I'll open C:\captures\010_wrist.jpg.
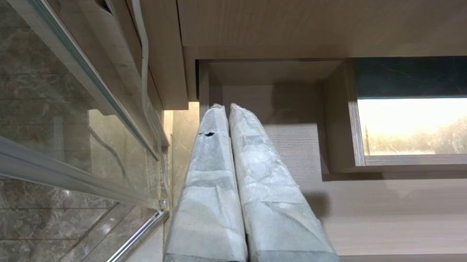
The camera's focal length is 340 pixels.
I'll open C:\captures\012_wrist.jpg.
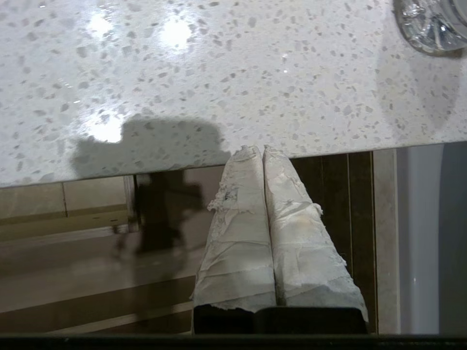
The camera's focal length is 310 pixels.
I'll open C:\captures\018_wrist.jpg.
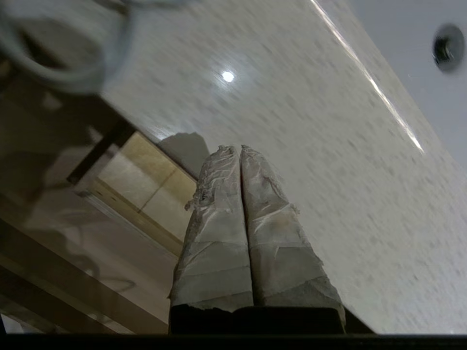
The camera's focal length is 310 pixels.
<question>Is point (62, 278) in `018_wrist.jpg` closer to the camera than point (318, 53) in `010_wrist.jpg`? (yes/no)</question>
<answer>No</answer>
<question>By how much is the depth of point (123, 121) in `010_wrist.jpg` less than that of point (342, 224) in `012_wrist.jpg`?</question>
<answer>3.3 inches</answer>
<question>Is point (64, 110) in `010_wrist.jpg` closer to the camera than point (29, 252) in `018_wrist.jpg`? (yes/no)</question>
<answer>Yes</answer>
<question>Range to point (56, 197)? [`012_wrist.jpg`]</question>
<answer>Roughly 34.8 inches</answer>
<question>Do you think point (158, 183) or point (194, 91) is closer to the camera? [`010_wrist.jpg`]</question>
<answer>Point (194, 91)</answer>
